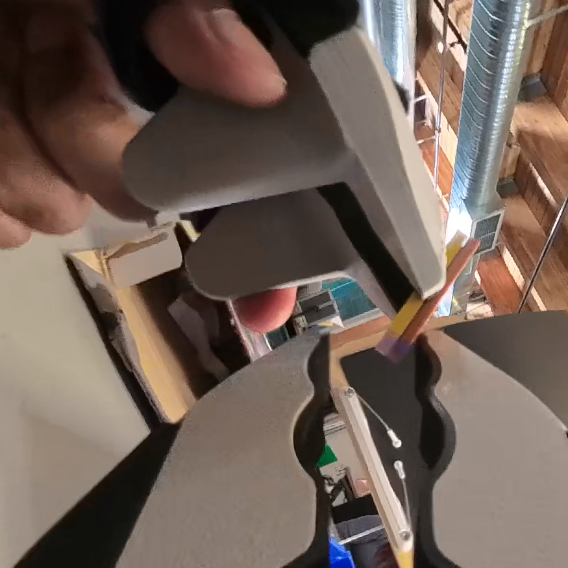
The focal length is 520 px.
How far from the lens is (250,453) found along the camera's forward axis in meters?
0.087

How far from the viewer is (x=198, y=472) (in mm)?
83

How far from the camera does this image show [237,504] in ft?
0.250

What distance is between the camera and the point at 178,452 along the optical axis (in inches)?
3.48

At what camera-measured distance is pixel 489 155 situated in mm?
3956

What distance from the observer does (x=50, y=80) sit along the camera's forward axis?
14.6 centimetres

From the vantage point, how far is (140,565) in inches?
2.68

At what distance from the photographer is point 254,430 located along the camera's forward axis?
0.092 m

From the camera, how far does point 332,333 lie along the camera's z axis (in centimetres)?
422.7
